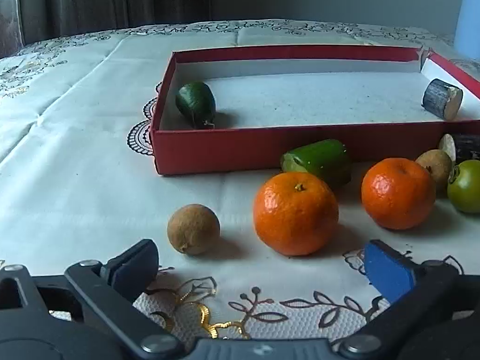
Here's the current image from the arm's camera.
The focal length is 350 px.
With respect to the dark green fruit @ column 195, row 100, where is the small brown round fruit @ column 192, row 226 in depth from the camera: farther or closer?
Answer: closer
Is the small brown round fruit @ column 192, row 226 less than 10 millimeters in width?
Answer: nope
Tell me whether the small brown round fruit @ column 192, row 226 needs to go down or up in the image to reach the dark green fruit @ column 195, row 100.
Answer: up
